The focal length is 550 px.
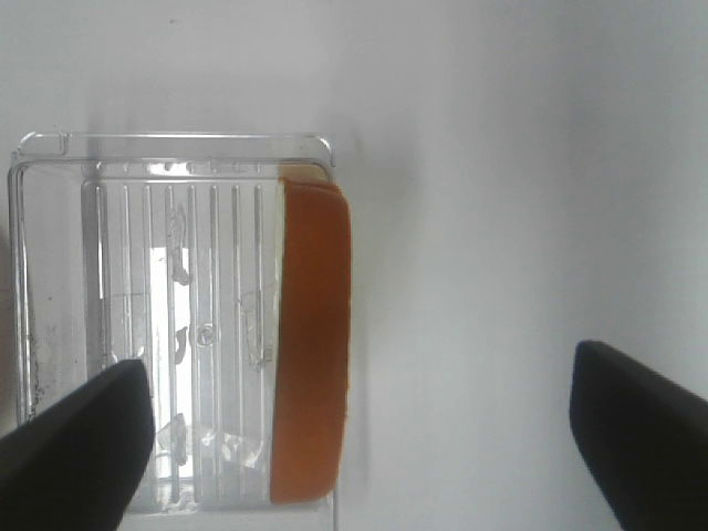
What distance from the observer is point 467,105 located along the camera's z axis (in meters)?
0.285

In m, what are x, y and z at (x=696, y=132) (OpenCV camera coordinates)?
(0.178, -0.059, 0.291)

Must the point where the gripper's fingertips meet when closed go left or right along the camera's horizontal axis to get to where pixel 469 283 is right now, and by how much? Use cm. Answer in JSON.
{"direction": "right", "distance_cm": 6.1}

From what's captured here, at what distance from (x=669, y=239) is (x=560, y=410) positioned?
107 mm

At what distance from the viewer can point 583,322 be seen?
0.967ft

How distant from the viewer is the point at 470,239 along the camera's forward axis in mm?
289

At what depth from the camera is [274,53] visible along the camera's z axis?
27.9cm

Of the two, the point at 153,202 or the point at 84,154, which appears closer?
the point at 84,154

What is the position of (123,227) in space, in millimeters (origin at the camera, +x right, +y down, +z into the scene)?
(-116, -9, 281)

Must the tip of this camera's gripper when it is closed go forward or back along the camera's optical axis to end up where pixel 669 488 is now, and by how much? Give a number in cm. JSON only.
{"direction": "back", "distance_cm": 3.2}

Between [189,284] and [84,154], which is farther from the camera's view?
[189,284]

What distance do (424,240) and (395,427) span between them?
0.100 metres

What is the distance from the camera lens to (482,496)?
11.77 inches

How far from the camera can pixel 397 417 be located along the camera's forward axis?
294 mm

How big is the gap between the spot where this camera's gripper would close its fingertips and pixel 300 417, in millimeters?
44

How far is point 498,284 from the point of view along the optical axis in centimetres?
29.1

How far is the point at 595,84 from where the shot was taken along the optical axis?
0.287m

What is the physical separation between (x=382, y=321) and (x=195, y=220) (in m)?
0.109

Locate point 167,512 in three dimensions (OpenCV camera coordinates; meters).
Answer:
(-0.097, 0.140, 0.292)

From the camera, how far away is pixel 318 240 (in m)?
0.160

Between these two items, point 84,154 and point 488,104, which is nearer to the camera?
point 84,154

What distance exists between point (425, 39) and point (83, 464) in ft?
0.817

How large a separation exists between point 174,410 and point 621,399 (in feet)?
0.790

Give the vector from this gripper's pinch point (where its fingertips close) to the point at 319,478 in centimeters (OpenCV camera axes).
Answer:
(-1.0, 3.8, 4.5)

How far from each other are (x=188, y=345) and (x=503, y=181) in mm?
184
